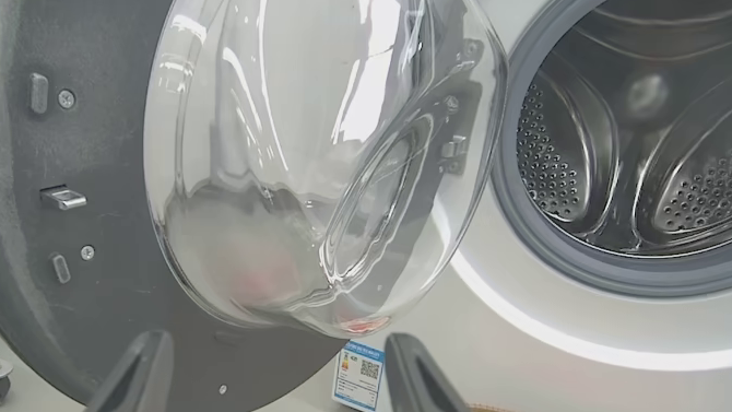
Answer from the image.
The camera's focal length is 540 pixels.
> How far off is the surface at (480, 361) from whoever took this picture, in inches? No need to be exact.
26 inches.
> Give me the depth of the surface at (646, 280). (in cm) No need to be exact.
60 centimeters.
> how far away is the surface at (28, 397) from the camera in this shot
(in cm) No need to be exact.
57 centimeters.
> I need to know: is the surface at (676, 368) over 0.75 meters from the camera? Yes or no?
No.
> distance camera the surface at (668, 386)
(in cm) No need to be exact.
59 centimeters.
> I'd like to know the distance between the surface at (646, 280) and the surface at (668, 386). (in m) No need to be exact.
0.12 meters.
